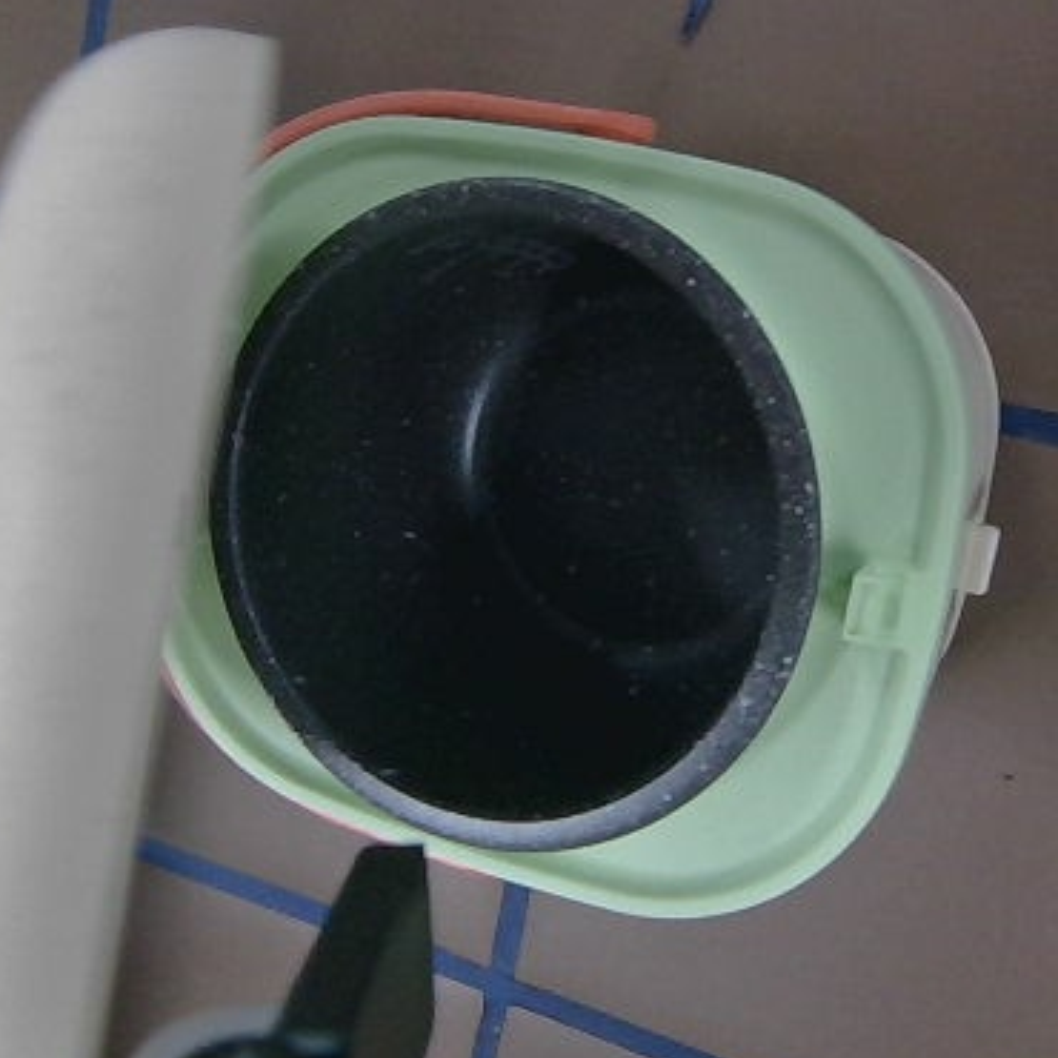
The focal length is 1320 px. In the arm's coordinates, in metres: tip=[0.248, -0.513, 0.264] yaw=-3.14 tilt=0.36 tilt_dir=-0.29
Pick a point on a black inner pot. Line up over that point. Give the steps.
Black inner pot: pixel (496, 550)
Going straight down, the gripper lands at: (904, 710)
Gap right in the picture ~ -0.136 m
Gap up in the picture ~ 0.019 m
Picture right, in the arm's axes = (cos(yaw), sin(yaw)) = (cos(-3.14), sin(-3.14)) = (-1.000, -0.002)
Picture up, in the arm's axes = (-sin(yaw), cos(yaw)) = (0.002, -1.000)
Move = gap right * picture right + gap up * picture up = -0.136 * (-1.000, -0.002) + 0.019 * (0.002, -1.000) = (0.136, -0.019) m
Target = tip + move = (0.248, -0.513) + (0.136, -0.019) = (0.384, -0.532) m
Length of the move = sqrt(0.136**2 + (-0.019)**2) = 0.137 m
Already lined up (within 0.02 m)? 0.137 >= 0.02, so no
